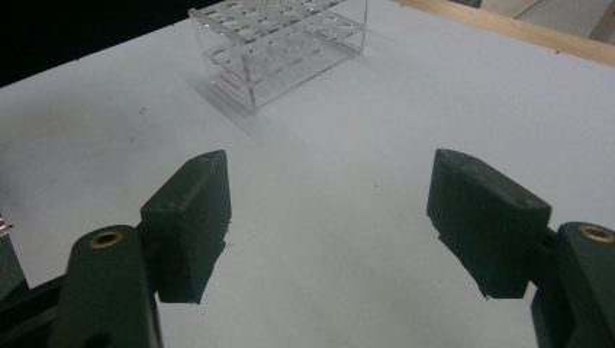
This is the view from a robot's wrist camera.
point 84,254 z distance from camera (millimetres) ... 64
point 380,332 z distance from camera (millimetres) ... 171
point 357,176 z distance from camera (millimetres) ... 242
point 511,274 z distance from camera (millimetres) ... 75
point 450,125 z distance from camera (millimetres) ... 274
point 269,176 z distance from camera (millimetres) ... 246
